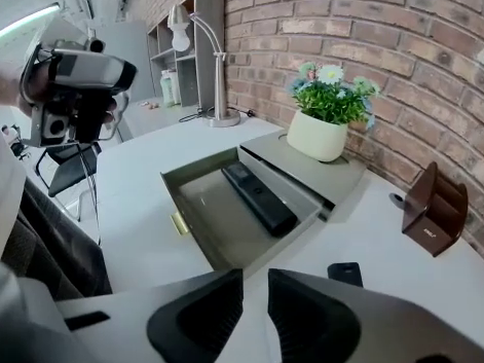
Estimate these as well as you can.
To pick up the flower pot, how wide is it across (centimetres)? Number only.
7.3
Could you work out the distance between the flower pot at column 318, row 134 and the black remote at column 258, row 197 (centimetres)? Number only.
17.0
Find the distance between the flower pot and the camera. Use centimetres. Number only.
27.6
